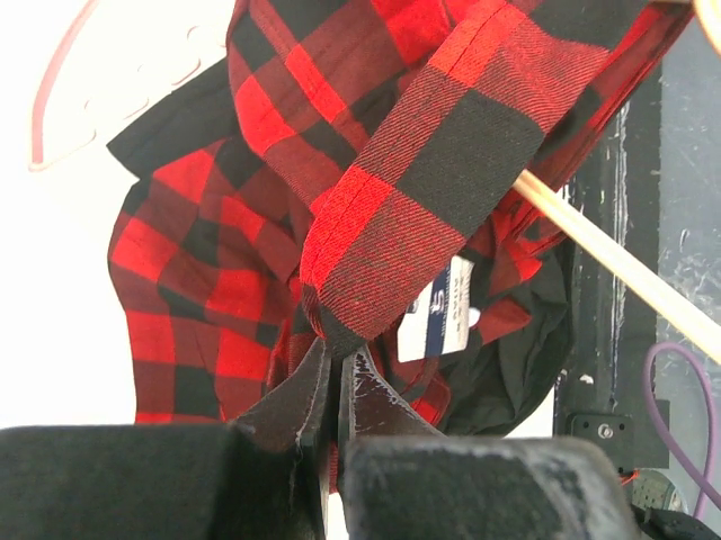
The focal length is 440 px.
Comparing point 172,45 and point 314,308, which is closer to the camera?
point 314,308

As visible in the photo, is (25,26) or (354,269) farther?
(25,26)

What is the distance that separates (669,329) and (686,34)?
0.33 m

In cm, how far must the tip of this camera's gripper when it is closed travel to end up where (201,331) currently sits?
22.0

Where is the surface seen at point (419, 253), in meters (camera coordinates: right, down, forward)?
(0.015, -0.006, 0.123)

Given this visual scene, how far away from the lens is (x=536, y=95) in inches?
4.86

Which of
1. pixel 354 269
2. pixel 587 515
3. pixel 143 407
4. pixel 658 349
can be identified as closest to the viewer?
pixel 587 515

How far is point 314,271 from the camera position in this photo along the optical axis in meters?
0.12

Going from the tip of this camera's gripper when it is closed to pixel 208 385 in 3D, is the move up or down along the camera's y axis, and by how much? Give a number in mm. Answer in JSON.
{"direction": "down", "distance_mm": 61}

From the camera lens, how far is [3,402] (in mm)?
314

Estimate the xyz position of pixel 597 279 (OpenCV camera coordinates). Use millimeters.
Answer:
(231, 6, 434)

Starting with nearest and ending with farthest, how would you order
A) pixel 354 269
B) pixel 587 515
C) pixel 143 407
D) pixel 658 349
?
pixel 587 515
pixel 354 269
pixel 143 407
pixel 658 349

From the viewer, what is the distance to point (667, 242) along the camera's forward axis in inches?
17.83

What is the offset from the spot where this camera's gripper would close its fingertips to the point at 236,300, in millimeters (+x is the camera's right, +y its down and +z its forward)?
(-88, -5, 177)

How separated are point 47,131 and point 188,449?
40.2cm

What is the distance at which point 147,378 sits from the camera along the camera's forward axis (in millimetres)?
330

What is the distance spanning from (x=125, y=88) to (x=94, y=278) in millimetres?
156

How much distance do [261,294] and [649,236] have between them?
0.39m

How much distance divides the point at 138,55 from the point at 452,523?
0.43m

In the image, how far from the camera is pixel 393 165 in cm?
12.4

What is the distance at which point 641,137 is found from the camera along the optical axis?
0.46m

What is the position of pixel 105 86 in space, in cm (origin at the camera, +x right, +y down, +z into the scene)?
(-20.9, -15.1, 34.8)

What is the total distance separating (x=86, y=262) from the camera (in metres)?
0.33

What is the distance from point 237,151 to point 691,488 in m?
0.53

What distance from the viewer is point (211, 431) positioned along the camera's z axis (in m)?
0.03

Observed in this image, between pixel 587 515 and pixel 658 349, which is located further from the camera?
pixel 658 349

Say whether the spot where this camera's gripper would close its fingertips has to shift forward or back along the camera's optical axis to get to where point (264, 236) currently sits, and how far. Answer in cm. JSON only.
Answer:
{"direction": "forward", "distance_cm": 17.2}
